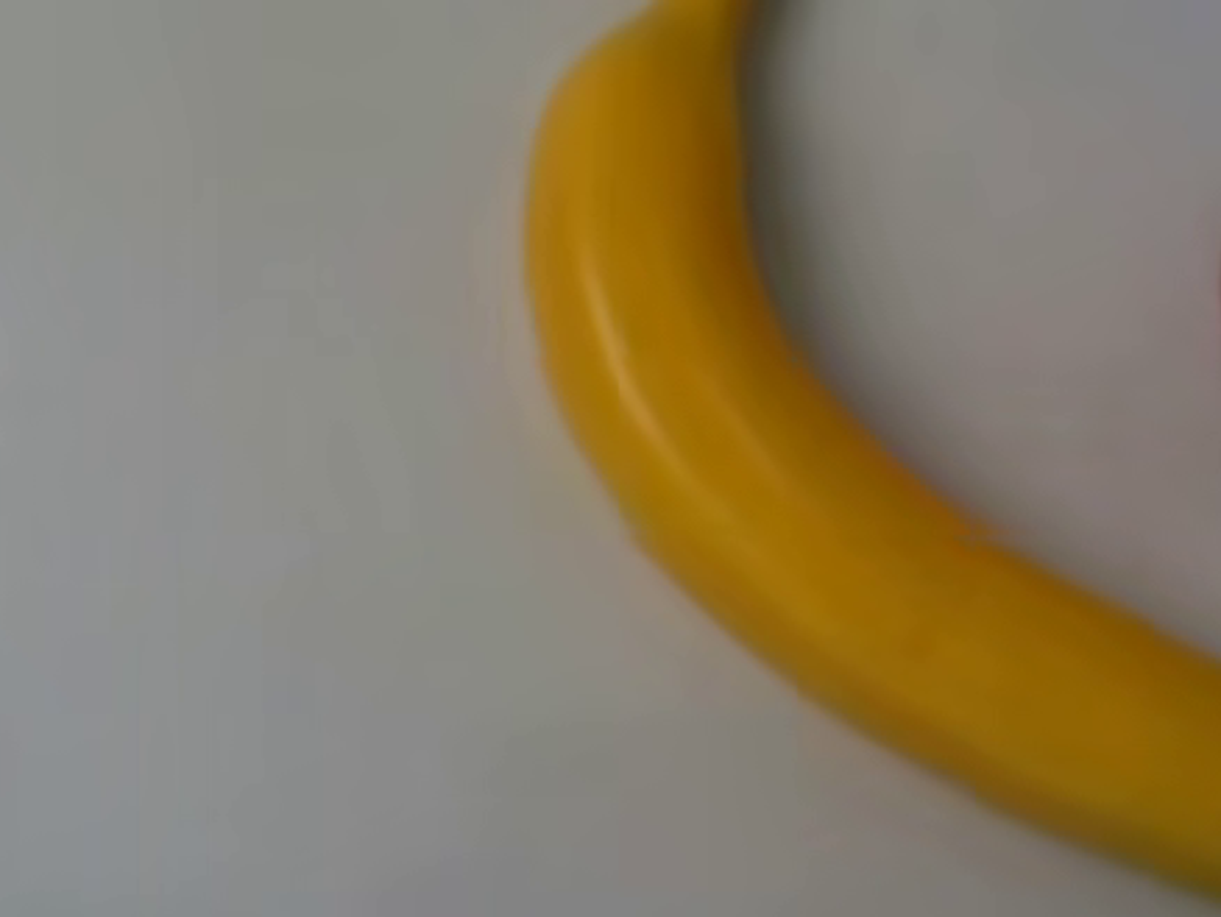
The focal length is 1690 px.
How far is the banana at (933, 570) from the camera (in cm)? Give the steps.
Actual size ≈ 16.3 cm
Endpoints: (556, 91), (1176, 879)
Apparent size = √((1176 - 556)² + (879 - 91)²) = 1003 px
Depth = focal length × actual size / apparent size = 1690 × 16.3 / 1003 = 27.5 cm
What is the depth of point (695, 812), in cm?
29.4
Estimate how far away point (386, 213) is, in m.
0.300
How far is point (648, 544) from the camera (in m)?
0.276
